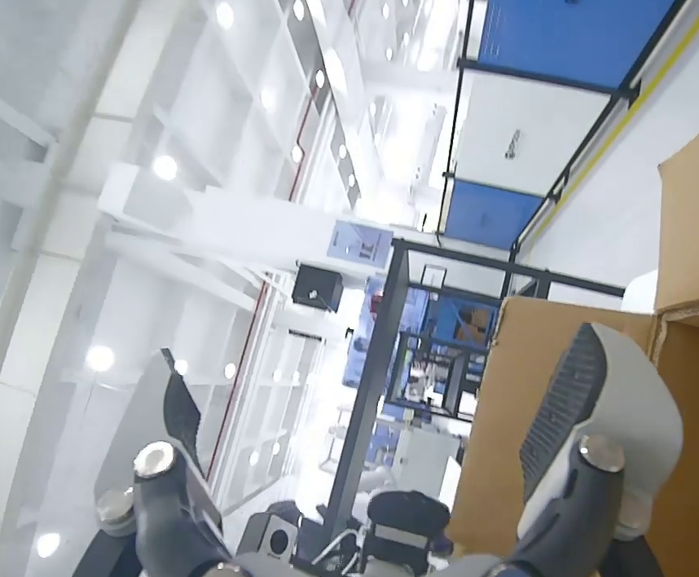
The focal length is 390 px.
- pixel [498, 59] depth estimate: 2.51m.
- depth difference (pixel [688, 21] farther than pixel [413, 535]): 1.60m.
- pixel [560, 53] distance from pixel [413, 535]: 2.90m.
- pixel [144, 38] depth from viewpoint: 3.02m.
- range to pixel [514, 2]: 2.14m.
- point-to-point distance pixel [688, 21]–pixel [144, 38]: 3.50m.
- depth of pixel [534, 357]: 0.37m.
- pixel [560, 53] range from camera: 2.33m.
